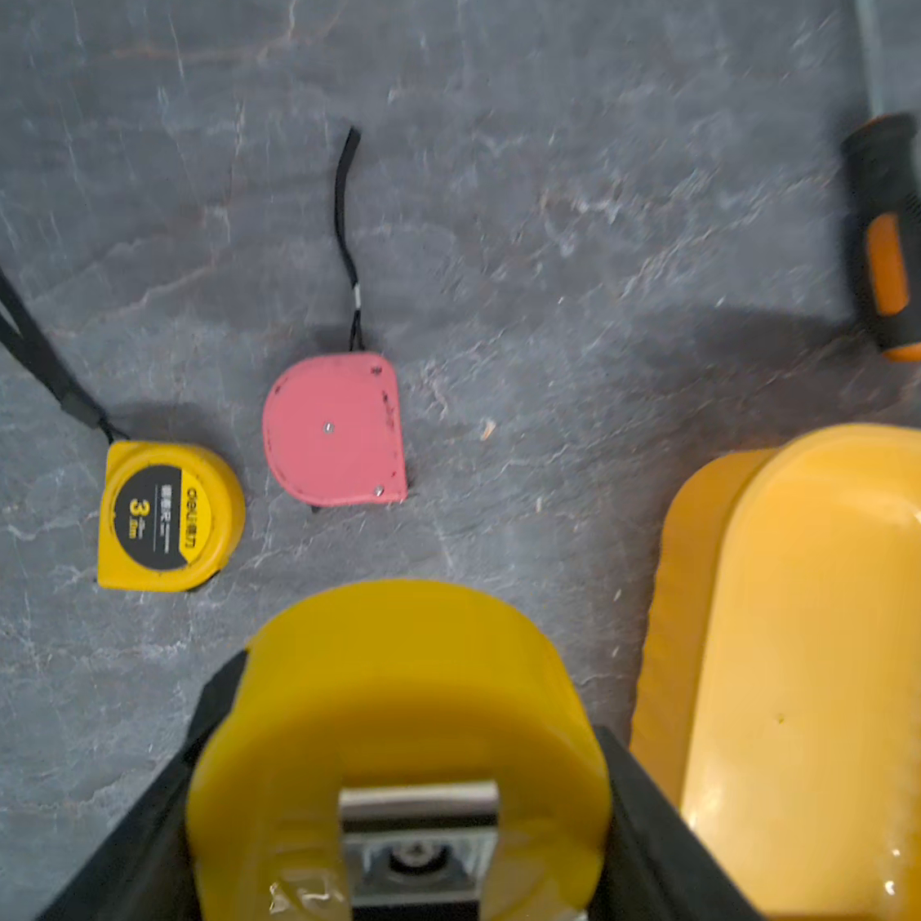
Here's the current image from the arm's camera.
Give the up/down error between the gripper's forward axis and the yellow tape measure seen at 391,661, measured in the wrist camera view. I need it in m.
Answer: Up 0.036 m.
